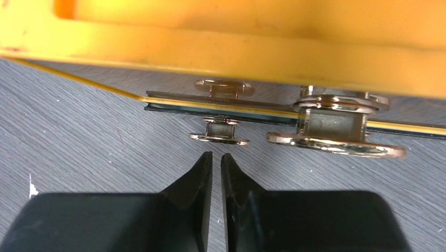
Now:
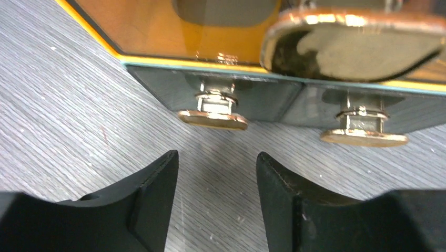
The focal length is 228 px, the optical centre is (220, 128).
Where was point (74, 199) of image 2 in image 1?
[100, 191]
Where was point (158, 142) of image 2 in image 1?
[168, 141]
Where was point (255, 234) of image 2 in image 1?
hidden
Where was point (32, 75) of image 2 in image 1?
[44, 78]
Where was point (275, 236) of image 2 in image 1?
on the gripper
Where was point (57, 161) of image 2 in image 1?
[80, 159]
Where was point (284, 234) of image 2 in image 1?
on the gripper
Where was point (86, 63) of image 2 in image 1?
hidden
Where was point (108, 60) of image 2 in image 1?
hidden
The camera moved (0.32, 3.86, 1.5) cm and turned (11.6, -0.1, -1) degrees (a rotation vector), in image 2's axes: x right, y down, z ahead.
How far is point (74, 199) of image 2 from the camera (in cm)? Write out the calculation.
In image 1: (100, 191)
Lens distortion: small
Without the rotation = (100, 191) rotated by (-11.6, 0.1, 1) degrees = (89, 242)
Disparity in y = 242 − 199 = 43 px
Pixels from centre = 242 − 128 = 114 px
Depth = (focal length × move down − pixels from centre × move ahead) / disparity = (228 × 3.86 − 114 × 1.5) / 43 = (880.08 − 171) / 43 = 709.08 / 43 = 16.5 cm
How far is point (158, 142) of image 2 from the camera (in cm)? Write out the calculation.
In image 1: (168, 141)
Lens distortion: small
Without the rotation = (168, 141) rotated by (-11.6, 0.1, 1) degrees = (166, 188)
Disparity in y = 188 − 142 = 46 px
Pixels from centre = 188 − 128 = 60 px
Depth = (focal length × move down − pixels from centre × move ahead) / disparity = (228 × 3.86 − 60 × 1.5) / 46 = (880.08 − 90) / 46 = 790.08 / 46 = 17.2 cm
